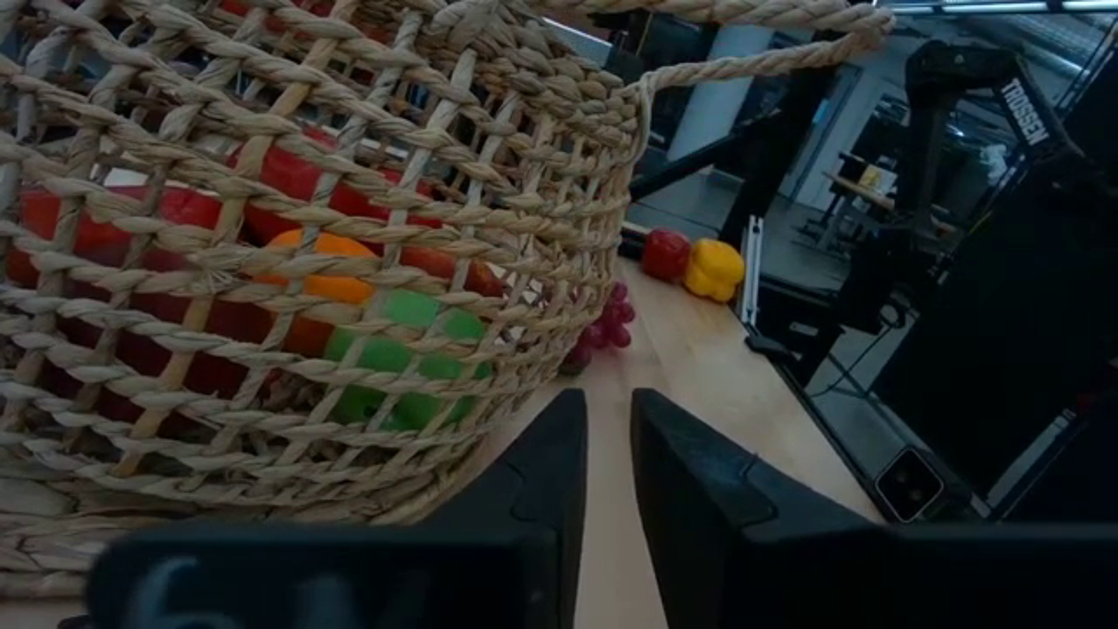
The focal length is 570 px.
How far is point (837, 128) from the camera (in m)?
4.664
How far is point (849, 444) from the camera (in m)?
0.481
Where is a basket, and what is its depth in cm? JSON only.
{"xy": [402, 128], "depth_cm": 19.0}
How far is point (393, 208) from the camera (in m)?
0.192
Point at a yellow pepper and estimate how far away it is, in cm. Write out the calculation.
Location: (717, 264)
Edges: (688, 263), (744, 278)
Size in the image = √((744 - 688)² + (278 - 263)²) = 58 px
Real size ≈ 7.3 cm
Distance = focal length × real size / size in the image = 570 × 7.3 / 58 = 71.7 cm
